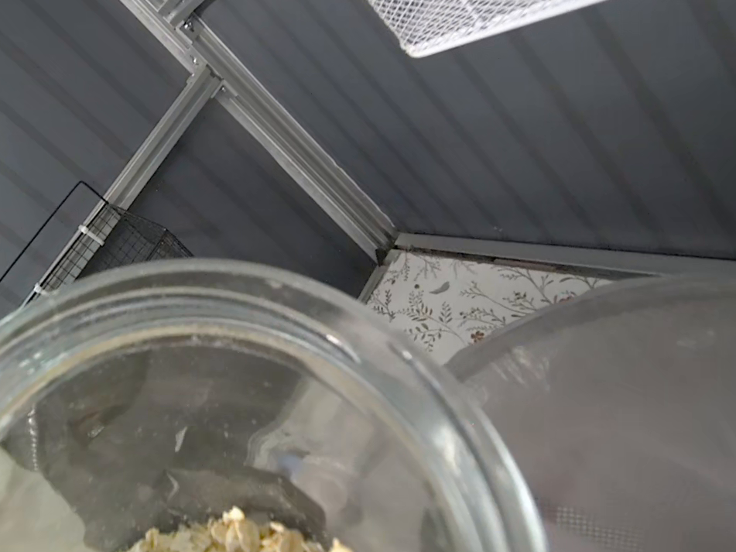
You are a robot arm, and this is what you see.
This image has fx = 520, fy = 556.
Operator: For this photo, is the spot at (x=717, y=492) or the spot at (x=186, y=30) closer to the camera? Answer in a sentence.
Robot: The spot at (x=717, y=492) is nearer the lens.
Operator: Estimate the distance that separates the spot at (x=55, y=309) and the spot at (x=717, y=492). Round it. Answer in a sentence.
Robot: The distance is about 29 cm.
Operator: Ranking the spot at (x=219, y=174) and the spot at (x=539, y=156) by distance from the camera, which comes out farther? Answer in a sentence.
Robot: My answer is the spot at (x=219, y=174).
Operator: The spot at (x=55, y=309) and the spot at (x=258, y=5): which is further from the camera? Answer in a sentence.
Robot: That would be the spot at (x=258, y=5).
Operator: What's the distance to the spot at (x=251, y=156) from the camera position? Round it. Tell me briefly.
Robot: 75 cm or so.
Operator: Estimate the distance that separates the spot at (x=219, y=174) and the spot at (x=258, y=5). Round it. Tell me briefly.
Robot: Just about 24 cm.
